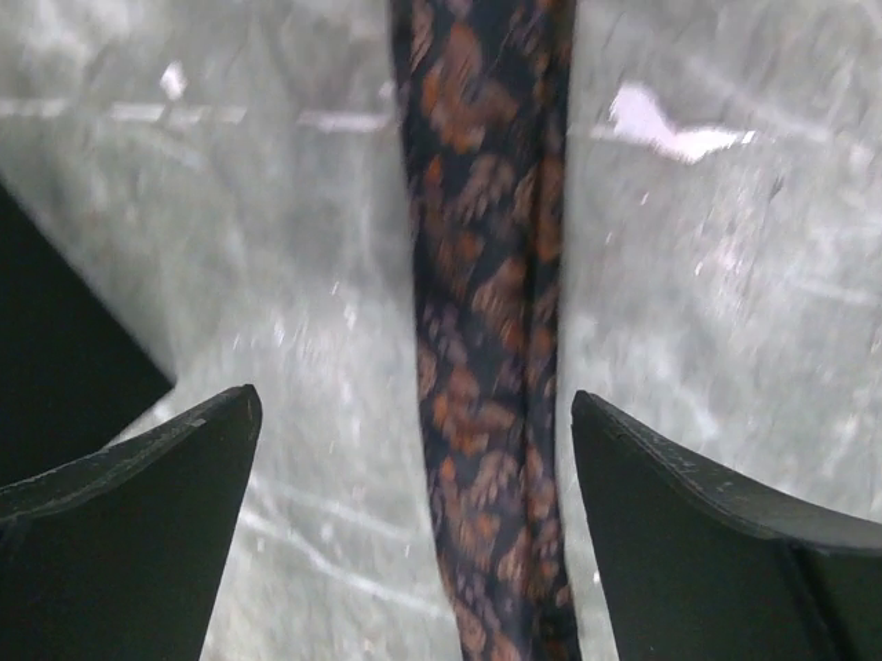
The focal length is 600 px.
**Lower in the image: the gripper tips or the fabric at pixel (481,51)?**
the gripper tips

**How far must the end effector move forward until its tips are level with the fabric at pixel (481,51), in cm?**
~6.7 centimetres

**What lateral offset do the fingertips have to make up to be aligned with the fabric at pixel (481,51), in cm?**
right: 1.6 centimetres

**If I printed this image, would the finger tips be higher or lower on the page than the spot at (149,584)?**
higher

